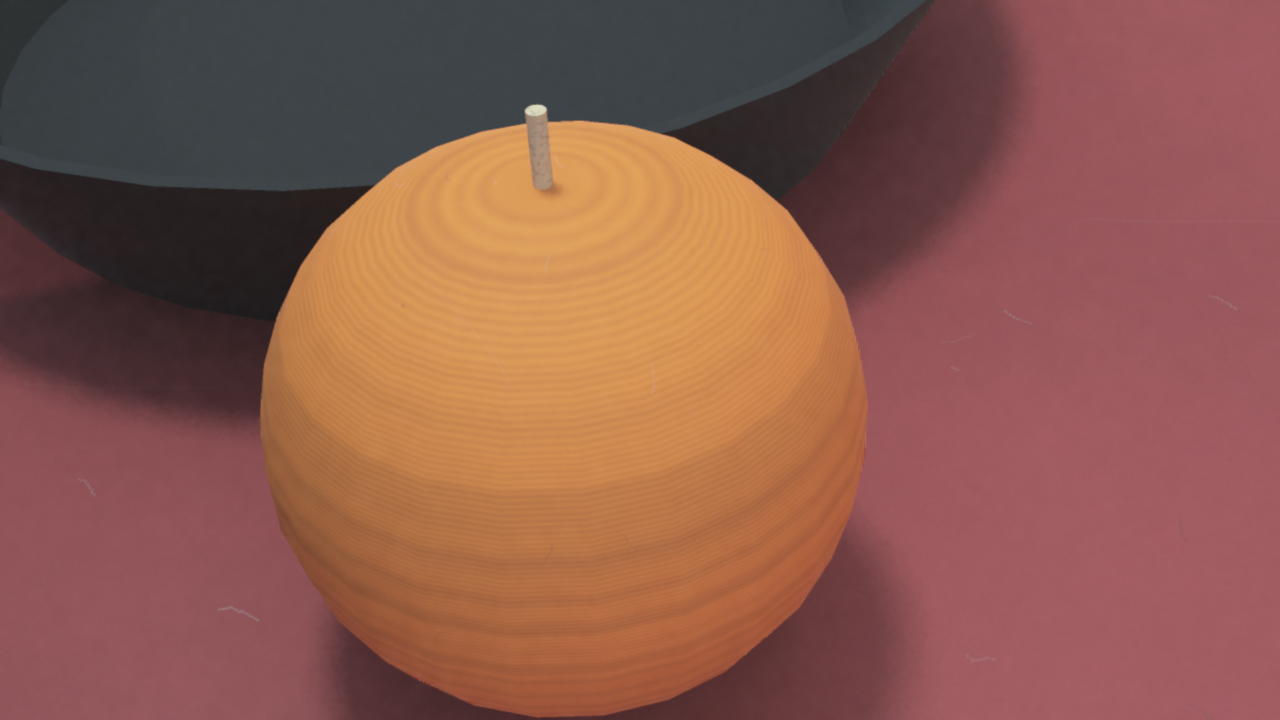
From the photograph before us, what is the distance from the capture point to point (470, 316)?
0.189m

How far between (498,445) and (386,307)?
0.073 feet

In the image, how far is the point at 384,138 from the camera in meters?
0.342

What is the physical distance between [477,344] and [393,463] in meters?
0.017

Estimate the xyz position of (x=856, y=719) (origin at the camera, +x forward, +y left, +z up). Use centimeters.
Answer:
(22.9, -3.0, -4.9)

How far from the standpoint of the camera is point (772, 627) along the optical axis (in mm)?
212

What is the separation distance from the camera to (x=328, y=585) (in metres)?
0.206

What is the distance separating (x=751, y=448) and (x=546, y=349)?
0.087ft

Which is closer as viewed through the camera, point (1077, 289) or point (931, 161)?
point (1077, 289)

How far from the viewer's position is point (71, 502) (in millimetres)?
269

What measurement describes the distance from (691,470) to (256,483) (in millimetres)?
107

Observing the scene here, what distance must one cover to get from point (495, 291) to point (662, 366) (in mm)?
21

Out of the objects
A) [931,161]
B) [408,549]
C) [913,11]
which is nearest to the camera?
[408,549]

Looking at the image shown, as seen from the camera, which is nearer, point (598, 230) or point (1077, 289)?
point (598, 230)

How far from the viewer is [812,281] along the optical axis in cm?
20.6

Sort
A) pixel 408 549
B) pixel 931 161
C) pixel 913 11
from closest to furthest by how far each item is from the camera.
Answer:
pixel 408 549 → pixel 913 11 → pixel 931 161

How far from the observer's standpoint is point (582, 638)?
0.194 meters

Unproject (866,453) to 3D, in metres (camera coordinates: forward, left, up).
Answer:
(0.269, -0.036, -0.015)

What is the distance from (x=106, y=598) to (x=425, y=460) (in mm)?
90

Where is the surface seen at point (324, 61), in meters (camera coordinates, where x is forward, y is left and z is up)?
(0.368, 0.069, 0.066)

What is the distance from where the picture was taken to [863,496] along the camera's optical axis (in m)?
0.262

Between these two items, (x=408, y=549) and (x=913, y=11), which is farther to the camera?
(x=913, y=11)

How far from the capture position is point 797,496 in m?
0.198
